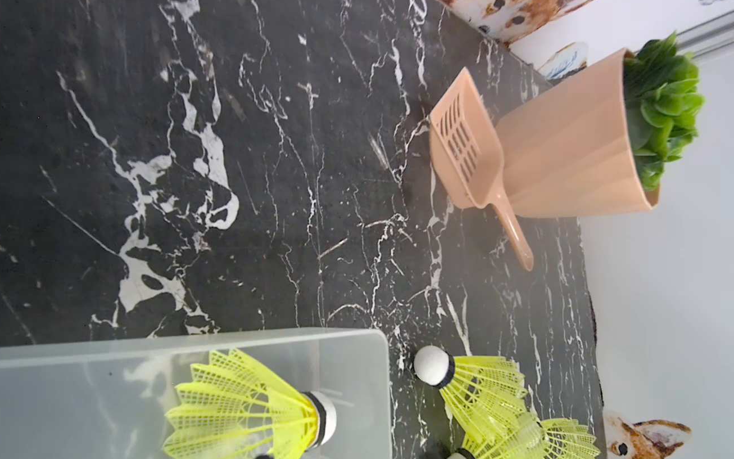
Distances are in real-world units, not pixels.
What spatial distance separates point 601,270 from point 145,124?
65.6cm

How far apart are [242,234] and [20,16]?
0.119 m

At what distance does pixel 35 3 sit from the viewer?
153mm

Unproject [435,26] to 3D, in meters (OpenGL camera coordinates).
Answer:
(0.063, 0.177, -0.373)

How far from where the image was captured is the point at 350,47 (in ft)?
0.931

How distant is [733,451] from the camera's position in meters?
0.500

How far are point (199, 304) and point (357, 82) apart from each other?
185mm

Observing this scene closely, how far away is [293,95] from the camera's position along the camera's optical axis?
0.784 ft

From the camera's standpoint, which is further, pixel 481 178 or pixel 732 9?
pixel 732 9

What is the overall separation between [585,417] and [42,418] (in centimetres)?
59.2

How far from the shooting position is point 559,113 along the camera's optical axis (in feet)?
1.162

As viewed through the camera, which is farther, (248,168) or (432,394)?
(432,394)

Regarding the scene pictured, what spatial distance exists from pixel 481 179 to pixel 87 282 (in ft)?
1.063

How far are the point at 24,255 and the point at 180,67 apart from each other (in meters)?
0.107

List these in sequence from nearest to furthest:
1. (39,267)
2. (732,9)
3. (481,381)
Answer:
1. (39,267)
2. (481,381)
3. (732,9)

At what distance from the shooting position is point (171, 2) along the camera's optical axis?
19.3 centimetres

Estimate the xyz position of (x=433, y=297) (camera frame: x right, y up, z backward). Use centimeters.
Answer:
(5.4, -5.4, -31.0)

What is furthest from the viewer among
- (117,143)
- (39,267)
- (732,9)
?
(732,9)

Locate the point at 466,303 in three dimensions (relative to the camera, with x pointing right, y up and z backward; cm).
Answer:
(8.9, -6.4, -34.2)

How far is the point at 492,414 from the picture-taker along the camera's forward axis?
0.268 meters

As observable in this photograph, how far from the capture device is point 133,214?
0.164 m

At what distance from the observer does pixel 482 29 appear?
0.492 metres

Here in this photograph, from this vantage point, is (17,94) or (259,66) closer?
(17,94)
